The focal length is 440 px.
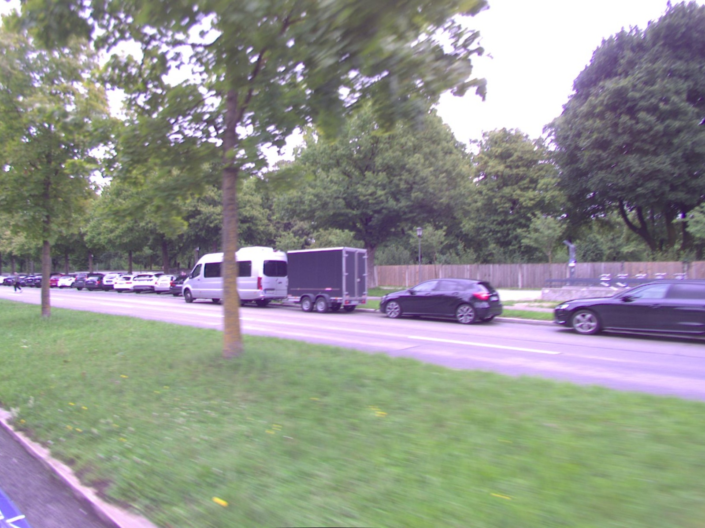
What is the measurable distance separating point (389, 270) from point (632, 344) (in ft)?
95.1

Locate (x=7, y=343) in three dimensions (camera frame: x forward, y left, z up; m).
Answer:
(7.92, 6.49, -1.46)

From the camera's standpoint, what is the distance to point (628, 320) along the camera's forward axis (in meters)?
11.2

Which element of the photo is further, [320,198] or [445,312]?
[320,198]

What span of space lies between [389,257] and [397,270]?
1.71 meters

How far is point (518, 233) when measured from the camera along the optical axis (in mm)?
34802

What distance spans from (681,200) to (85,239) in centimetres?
5546

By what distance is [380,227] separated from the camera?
25.8 m

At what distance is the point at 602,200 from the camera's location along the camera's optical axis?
3850cm

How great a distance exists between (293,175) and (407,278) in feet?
103

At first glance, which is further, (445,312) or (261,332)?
(445,312)

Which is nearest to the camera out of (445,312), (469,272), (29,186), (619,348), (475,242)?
(619,348)

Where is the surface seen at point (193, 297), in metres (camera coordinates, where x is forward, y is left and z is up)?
(23.29, 8.60, -1.76)

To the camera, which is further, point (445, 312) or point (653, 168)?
point (653, 168)

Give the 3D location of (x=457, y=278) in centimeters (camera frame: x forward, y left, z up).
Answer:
(3516, -822, -114)

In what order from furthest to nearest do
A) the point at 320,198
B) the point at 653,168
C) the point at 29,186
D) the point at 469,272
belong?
1. the point at 469,272
2. the point at 653,168
3. the point at 320,198
4. the point at 29,186

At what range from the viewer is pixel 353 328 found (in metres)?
12.6

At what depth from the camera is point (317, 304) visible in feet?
60.5

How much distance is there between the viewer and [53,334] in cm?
911

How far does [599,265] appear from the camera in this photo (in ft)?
96.4

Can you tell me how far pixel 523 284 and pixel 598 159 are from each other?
9.25 metres

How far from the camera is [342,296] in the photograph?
678 inches

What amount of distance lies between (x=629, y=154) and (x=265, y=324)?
88.7 ft
